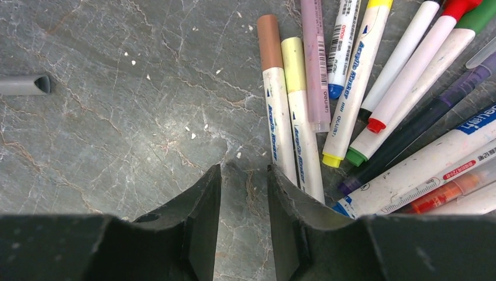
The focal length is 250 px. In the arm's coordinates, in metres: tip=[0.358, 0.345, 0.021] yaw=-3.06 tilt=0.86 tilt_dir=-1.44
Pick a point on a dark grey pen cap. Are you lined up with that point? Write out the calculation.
Dark grey pen cap: at (30, 85)
Spot straight below the gripper: (245, 167)
Gap right in the picture ≈ -0.136 m
Gap up in the picture ≈ 0.051 m
Picture right, in the arm's axes = (cos(yaw), sin(yaw)) = (cos(-3.06), sin(-3.06)) = (-0.997, -0.082)
Picture up, in the arm's axes = (-sin(yaw), cos(yaw)) = (0.082, -0.997)
Move = gap right × picture right + gap up × picture up = -0.136 × (-0.997, -0.082) + 0.051 × (0.082, -0.997) = (0.140, -0.040) m
Target = tip + move = (0.358, 0.345) + (0.140, -0.040) = (0.498, 0.305) m
Length of the move = √(0.140² + (-0.040)²) = 0.146 m
Lined up (within 0.02 m)? 0.146 ≥ 0.02, so no
